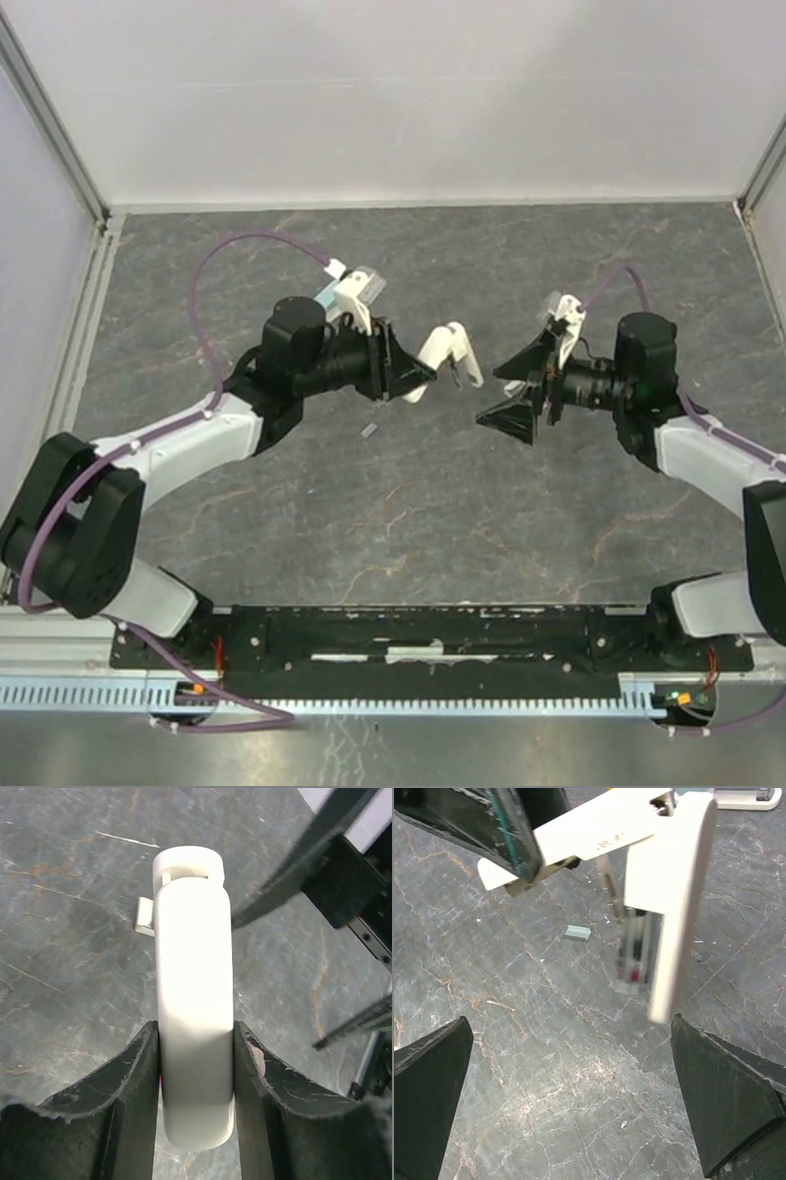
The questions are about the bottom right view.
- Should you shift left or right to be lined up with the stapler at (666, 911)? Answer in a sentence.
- To reach the stapler at (666, 911), the hand has to go right.
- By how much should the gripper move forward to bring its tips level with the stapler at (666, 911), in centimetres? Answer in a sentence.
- Along where the gripper points, the separation between its tips and the stapler at (666, 911) is 2.7 cm.
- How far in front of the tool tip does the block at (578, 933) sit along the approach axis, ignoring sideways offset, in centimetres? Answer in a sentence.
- The along-axis distance from the fingertips to the block at (578, 933) works out to 17.9 cm.
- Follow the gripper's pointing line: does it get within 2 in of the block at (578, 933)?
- No
